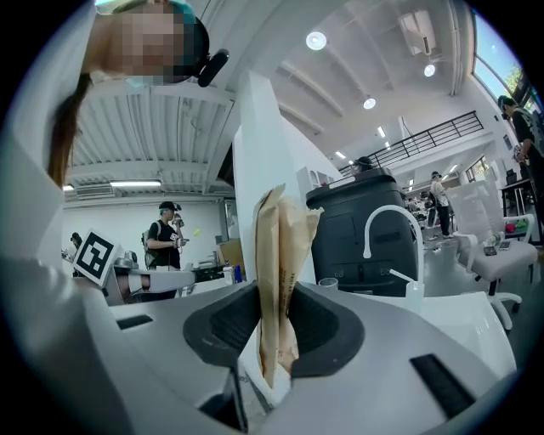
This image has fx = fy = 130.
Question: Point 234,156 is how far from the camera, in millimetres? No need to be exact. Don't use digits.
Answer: One thousand six hundred sixty-seven millimetres

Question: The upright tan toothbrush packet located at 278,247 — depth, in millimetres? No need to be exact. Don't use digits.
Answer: Eighty-two millimetres

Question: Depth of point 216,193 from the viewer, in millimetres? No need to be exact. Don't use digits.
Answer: Three thousand six hundred millimetres

